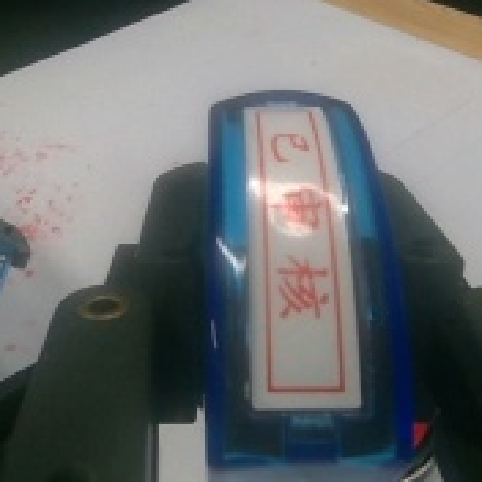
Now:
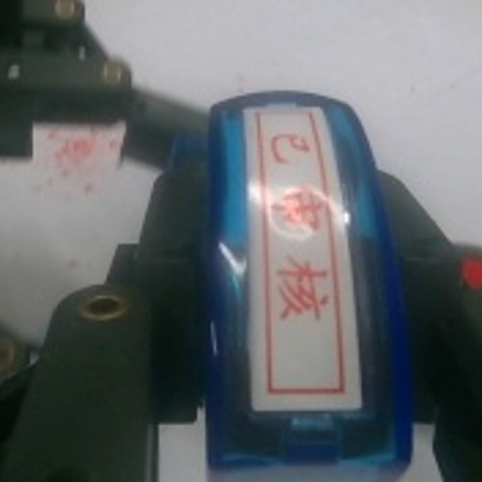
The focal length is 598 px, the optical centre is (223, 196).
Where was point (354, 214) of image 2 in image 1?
moved
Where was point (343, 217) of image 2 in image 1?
moved
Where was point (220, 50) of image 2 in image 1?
[159, 135]
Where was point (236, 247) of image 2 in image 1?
moved
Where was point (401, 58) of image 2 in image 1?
hidden
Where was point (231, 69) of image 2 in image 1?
[167, 154]
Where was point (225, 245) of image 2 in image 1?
moved
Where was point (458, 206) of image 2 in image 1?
hidden
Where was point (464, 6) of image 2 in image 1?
[382, 90]
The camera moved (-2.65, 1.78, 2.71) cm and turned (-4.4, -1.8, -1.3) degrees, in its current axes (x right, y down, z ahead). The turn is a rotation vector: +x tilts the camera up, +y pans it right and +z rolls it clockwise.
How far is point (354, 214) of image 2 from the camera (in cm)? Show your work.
Same point in image 1: it moved, so can't triangulate
Depth by eye ≈ 8.2 cm
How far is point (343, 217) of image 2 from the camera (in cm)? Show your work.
Same point in image 1: it moved, so can't triangulate
Depth by eye ≈ 8.2 cm
